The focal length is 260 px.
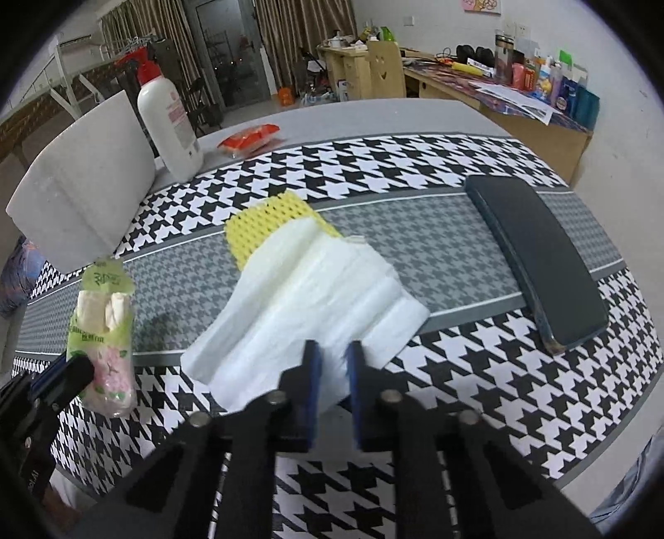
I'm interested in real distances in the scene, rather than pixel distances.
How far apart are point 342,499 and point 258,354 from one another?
8.6 cm

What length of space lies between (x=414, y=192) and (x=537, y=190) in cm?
15.1

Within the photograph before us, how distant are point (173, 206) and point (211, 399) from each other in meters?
0.22

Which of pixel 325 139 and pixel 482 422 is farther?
pixel 325 139

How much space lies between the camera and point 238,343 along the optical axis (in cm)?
12.6

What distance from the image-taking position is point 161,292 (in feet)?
0.56

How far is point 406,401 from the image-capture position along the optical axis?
0.245 ft

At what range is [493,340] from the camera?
0.12 meters

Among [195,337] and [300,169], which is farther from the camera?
[300,169]

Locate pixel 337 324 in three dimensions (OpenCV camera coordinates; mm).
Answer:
(3, 21, 127)

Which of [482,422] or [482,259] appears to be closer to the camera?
[482,422]

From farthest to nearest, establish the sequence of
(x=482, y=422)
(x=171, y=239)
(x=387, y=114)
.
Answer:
(x=387, y=114)
(x=171, y=239)
(x=482, y=422)

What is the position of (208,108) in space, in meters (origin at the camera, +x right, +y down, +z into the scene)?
(-1.505, -2.125, 2.291)

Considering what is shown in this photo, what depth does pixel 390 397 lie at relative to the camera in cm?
7.7

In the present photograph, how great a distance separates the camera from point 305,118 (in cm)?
32.8

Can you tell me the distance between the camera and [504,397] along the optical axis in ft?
0.34

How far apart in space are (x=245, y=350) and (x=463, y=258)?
0.483 feet

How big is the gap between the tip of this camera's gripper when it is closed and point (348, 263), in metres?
0.05

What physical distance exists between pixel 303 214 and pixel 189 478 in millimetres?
168

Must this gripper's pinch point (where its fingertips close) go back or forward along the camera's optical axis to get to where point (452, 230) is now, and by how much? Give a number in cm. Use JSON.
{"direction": "forward", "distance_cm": 4.1}

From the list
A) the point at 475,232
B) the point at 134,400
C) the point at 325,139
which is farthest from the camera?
the point at 325,139

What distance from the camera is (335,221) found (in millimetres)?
187

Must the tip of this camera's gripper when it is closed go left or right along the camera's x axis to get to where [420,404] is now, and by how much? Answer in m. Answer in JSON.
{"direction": "right", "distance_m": 0.028}

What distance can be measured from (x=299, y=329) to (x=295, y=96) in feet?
11.69

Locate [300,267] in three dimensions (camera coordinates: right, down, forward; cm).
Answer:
(-1.8, -0.8, 13.9)

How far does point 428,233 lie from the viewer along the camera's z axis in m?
0.17

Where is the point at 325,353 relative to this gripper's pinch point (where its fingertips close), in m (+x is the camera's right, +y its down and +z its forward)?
(-0.004, -0.002, -0.007)
